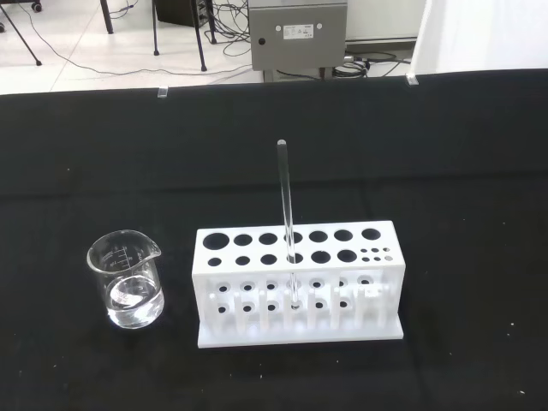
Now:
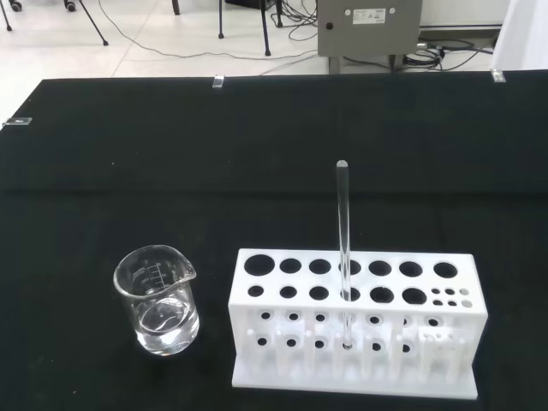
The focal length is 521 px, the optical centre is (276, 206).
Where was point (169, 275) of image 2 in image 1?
[135, 257]
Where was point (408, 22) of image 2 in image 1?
[334, 37]
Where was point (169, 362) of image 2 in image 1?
[138, 334]
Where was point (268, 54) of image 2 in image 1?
[204, 69]
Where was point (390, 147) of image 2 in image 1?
[322, 143]
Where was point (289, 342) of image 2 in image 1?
[245, 308]
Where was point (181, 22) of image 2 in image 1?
[115, 41]
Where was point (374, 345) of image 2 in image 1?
[317, 304]
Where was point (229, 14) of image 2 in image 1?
[162, 31]
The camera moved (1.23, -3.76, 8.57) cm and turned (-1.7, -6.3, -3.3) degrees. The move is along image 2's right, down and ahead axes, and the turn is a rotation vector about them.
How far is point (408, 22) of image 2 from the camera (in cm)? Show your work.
Match in image 1: (334, 37)
Lens distortion: small
Corrected for the turn = (334, 37) rotated by (1.7, 6.3, 3.3) degrees = (404, 22)
Disparity in x = 404 - 408 = -4 px, too small to triangulate
Depth by eye ≈ 232.0 cm
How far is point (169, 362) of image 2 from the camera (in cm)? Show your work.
Match in image 1: (138, 334)
Lens distortion: small
Corrected for the turn = (138, 334) rotated by (1.7, 6.3, 3.3) degrees = (192, 309)
Disparity in y = 309 - 362 = -53 px
Pixels from centre = 309 - 206 = 103 px
Depth = (focal length × move down - pixels from centre × move ahead) / disparity = (521 × (-3.76) - 103 × 8.57) / (-53) = (-1958.96 - 882.71) / (-53) = -2841.67 / (-53) = 53.6 cm
